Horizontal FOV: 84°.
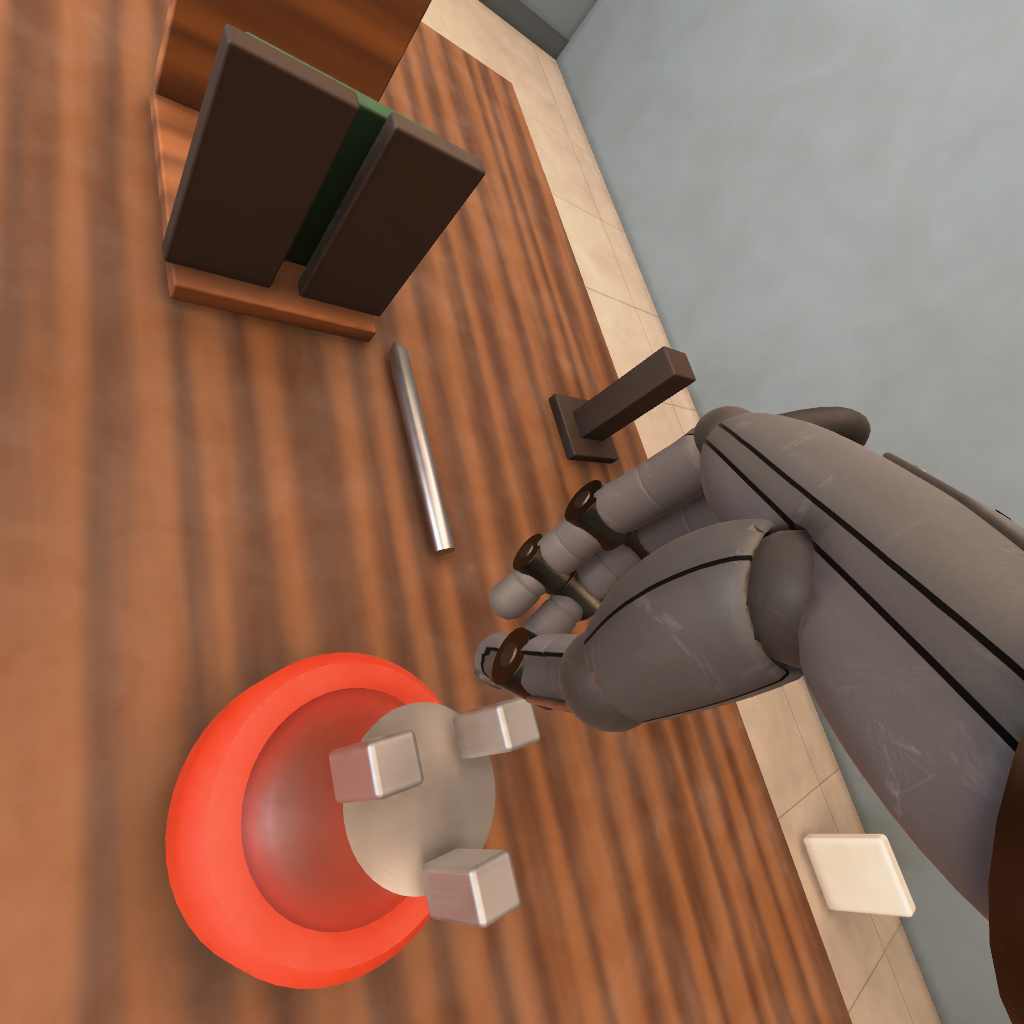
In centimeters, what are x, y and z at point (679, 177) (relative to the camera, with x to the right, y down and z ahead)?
(83.2, -166.1, 283.6)

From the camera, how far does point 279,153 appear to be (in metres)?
0.31

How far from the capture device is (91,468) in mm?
298

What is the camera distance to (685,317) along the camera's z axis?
2.81 metres

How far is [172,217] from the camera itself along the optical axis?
0.33m

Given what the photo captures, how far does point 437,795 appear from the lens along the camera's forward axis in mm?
200

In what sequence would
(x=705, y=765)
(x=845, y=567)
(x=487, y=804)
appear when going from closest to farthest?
(x=845, y=567) < (x=487, y=804) < (x=705, y=765)

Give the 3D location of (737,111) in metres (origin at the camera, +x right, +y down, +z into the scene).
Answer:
(1.032, -1.833, 2.614)

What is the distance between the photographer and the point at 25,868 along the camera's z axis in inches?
8.98

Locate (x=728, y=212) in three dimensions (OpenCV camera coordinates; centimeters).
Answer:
(100.3, -138.7, 264.5)

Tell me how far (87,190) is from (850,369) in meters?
2.52

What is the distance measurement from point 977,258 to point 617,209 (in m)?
1.73

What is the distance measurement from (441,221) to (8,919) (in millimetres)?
412

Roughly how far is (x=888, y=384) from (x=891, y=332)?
195mm

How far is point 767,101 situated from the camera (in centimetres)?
251.2

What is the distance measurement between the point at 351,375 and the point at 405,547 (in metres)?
0.14

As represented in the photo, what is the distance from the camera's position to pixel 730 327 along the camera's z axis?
2635 millimetres

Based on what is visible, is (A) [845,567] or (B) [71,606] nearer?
(A) [845,567]

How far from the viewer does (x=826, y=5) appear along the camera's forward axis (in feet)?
7.66

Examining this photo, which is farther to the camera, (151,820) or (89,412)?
(89,412)

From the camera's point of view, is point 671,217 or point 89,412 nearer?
point 89,412

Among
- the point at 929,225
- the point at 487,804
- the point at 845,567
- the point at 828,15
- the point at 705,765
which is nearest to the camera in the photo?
the point at 845,567

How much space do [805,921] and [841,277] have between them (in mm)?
2445
